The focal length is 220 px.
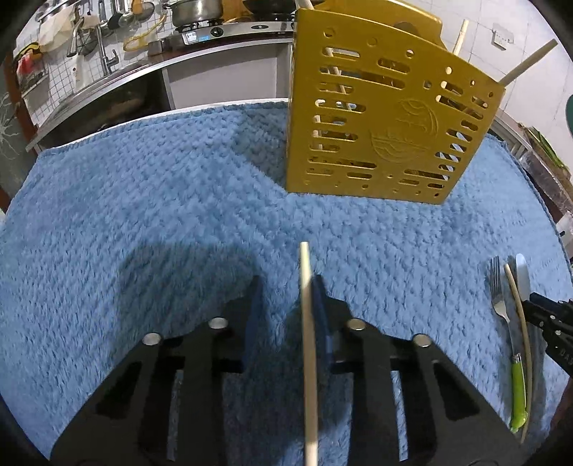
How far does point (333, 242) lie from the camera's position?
0.473 feet

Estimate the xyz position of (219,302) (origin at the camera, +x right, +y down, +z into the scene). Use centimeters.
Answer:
(-3.8, 4.2, 11.7)

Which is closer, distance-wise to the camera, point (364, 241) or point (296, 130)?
point (296, 130)

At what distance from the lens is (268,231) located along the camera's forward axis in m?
0.146

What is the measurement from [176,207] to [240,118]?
0.140 metres

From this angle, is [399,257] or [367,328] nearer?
[367,328]

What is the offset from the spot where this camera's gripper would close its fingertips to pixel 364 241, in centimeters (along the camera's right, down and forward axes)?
(5.4, -2.6, 1.5)

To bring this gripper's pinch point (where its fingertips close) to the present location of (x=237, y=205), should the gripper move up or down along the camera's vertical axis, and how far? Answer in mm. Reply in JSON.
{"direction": "up", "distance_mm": 51}

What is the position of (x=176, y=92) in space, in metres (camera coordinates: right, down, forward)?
(-0.439, -0.546, 0.686)

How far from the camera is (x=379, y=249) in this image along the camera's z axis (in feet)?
0.469

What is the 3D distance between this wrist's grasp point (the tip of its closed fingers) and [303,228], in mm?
41

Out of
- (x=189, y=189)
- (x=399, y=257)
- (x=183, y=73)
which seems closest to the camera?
(x=399, y=257)

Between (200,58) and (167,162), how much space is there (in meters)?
0.799

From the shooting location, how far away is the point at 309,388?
0.294ft

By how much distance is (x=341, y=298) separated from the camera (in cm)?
12.2

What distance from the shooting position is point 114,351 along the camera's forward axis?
90mm

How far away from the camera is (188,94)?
2.412 ft

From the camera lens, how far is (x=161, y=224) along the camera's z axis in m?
0.144

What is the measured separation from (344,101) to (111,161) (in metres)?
0.249

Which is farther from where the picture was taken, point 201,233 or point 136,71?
point 136,71

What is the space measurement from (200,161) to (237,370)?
17.4cm

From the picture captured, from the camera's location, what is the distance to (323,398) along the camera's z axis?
0.293 ft

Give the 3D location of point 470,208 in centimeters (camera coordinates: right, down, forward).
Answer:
(19.6, -2.1, 17.4)

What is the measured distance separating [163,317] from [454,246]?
0.220 m

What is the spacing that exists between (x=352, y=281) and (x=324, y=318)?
2.07 inches

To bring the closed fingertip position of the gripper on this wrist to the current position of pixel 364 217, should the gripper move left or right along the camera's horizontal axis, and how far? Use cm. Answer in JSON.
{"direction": "right", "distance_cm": 5.8}

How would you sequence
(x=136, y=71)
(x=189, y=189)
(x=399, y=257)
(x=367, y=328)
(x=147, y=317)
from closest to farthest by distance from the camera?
(x=367, y=328) < (x=147, y=317) < (x=399, y=257) < (x=189, y=189) < (x=136, y=71)
